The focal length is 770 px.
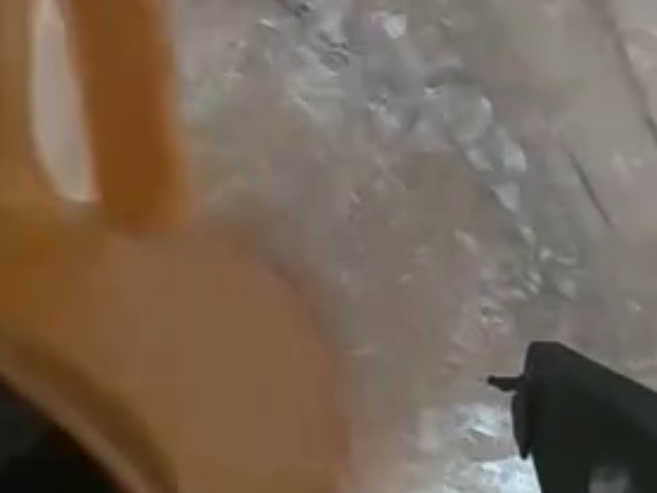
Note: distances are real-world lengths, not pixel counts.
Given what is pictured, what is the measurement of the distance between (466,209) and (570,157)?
0.76 inches

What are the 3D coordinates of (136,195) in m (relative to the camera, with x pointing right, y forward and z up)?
(-0.032, 0.125, 0.008)

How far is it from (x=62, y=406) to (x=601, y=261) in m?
0.095

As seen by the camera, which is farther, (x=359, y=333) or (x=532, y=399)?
(x=359, y=333)

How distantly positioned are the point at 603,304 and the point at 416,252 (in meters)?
0.033

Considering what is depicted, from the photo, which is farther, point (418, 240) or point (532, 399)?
point (418, 240)

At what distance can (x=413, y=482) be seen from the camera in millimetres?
139

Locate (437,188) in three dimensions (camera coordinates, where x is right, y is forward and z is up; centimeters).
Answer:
(1.9, 13.4, 1.0)

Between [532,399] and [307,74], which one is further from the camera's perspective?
[307,74]

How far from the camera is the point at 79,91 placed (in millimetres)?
127

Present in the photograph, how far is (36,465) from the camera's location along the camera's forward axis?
0.067 meters

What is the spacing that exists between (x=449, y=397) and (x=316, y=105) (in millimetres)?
56

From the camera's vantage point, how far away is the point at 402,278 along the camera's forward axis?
0.445ft

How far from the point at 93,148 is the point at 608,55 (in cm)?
8.6

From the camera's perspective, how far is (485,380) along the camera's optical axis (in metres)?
0.136

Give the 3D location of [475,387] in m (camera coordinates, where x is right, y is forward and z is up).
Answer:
(0.026, 0.136, -0.025)

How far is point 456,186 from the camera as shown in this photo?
0.133 metres

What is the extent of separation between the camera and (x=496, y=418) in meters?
0.136

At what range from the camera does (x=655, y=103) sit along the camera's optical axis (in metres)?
0.128

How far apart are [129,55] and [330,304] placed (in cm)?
5.5

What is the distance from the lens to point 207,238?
0.134 meters
